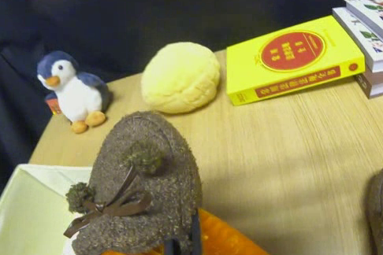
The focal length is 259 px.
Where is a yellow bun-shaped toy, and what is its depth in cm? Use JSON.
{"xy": [181, 76], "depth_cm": 48.0}
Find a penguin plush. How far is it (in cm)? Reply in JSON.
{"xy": [74, 91], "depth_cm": 58.9}
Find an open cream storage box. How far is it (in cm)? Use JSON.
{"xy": [22, 229], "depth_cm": 29.6}
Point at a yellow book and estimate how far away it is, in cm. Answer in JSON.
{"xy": [291, 59], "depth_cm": 45.9}
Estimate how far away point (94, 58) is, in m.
0.851
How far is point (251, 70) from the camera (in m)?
0.495
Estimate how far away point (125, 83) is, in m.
0.716
